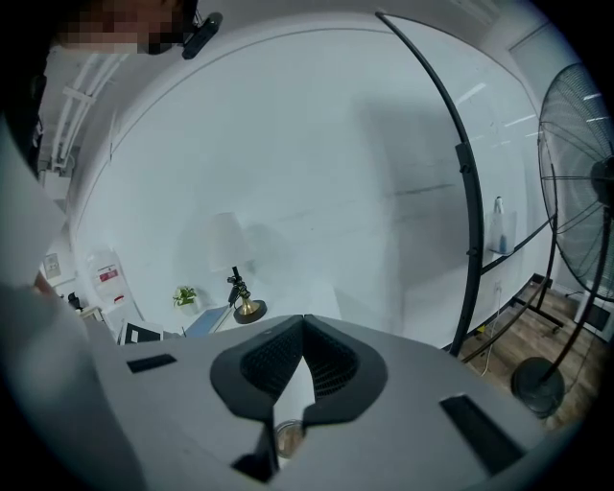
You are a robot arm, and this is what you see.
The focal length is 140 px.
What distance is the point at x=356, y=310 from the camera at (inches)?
23.7in
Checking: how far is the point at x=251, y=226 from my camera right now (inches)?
21.9in
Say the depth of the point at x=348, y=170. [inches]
19.7in
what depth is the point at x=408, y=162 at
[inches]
18.8in
